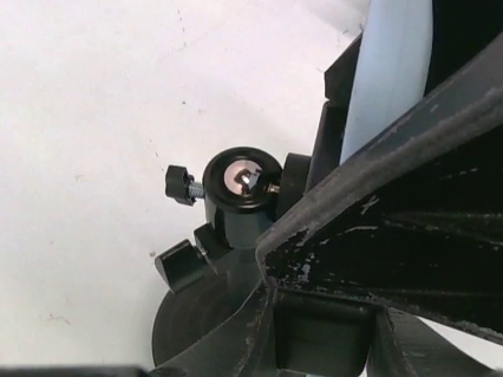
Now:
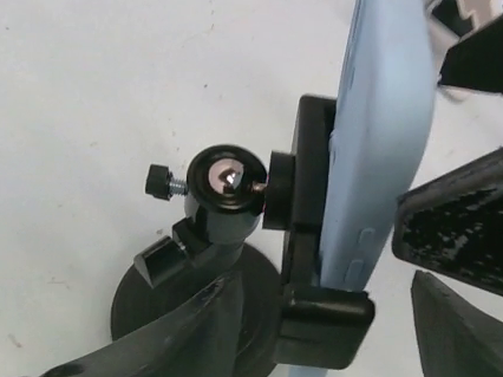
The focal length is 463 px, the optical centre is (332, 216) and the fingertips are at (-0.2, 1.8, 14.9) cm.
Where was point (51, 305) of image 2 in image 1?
[53, 342]
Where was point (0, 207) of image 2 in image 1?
out of view
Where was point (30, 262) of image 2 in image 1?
[27, 302]
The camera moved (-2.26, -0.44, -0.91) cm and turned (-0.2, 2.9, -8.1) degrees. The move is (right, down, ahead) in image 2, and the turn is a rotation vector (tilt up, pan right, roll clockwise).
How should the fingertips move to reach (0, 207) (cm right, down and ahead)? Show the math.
Same point in image 1: out of view, so can't triangulate
Estimated depth ≈ 30.2 cm
Right of the camera ≈ -21.9 cm
Down from the camera ≈ -0.6 cm
Offset = (right, down, depth) - fingertips = (-21.9, -0.6, 30.2) - (-0.2, 1.8, 14.9) = (-21.7, -2.4, 15.3) cm
Is that point where the fingertips would close? no
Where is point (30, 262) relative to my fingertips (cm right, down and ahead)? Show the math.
Same point in image 1: (27, 302)
Lens distortion: small
With the camera's turn undone = (27, 302) rotated by (0.2, -2.9, 8.1) degrees = (-17, 256)
Shift in x = -17 - 30 = -47 px
Pixels from centre = -17 - 332 = -349 px
Depth = (focal length * move right - pixels from centre * move ahead) / shift = (463 * (-2.26) - (-349) * (-0.91)) / (-47) = (-1046.38 - 317.59) / (-47) = -1363.97 / (-47) = 29.0 cm
Right of the camera ≈ -19.1 cm
Down from the camera ≈ 3.0 cm
Offset = (right, down, depth) - fingertips = (-19.1, 3.0, 29.0) - (-0.2, 1.8, 14.9) = (-18.9, 1.2, 14.1) cm
Is that point where the fingertips would close? no
